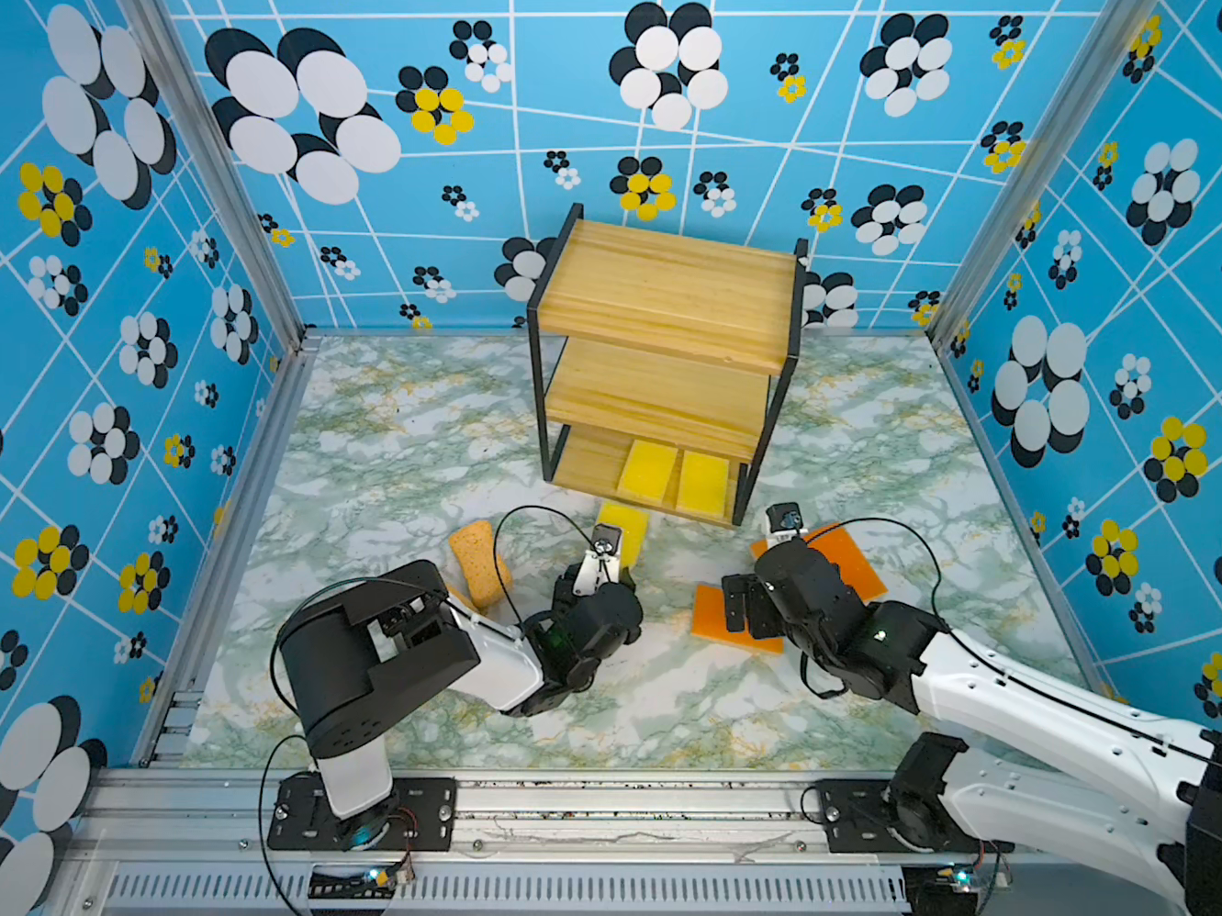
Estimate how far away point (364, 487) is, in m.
1.029
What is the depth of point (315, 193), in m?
1.045
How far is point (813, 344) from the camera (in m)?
1.215
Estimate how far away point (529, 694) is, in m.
0.648
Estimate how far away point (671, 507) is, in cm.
98.6
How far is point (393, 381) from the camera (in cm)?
116.3
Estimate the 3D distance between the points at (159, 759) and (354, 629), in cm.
54.5
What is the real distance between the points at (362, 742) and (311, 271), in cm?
88.0
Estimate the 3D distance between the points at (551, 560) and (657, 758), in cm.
28.2
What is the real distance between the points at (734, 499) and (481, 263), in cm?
57.6
